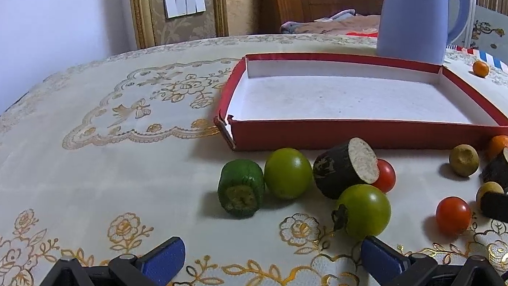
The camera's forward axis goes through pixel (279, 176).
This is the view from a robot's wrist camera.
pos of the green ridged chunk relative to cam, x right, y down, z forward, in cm -2.0, 0.8, 16.8
